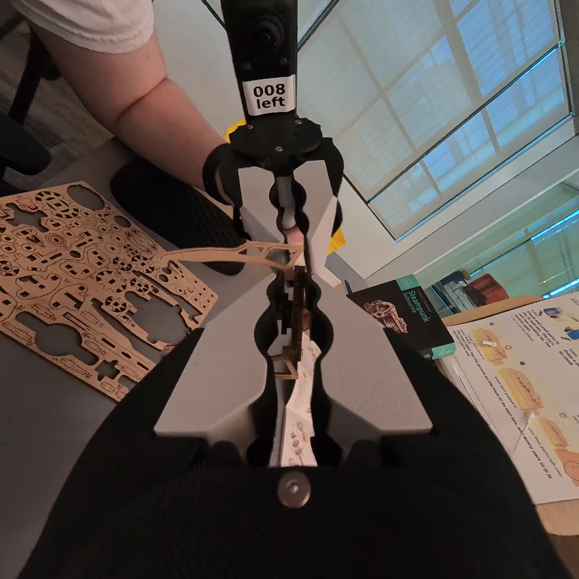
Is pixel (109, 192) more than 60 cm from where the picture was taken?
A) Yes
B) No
B)

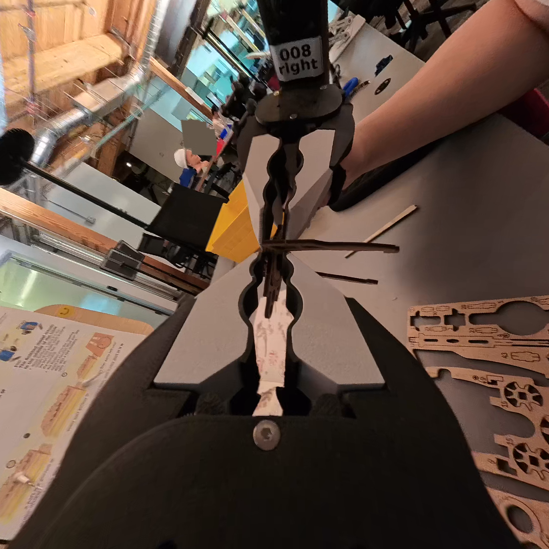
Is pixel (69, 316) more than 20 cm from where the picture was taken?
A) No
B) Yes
B)

